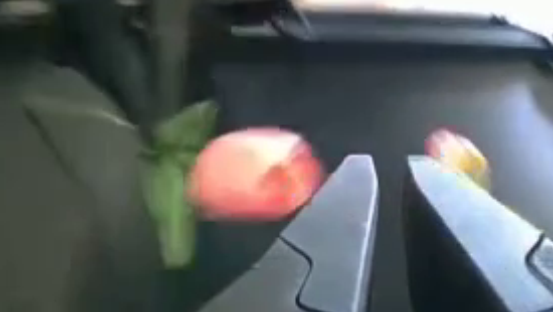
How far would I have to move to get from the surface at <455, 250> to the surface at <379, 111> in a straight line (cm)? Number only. 46.6
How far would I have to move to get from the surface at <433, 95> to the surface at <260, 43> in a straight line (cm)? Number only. 16.5
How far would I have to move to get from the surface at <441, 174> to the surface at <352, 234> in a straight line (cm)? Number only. 2.5
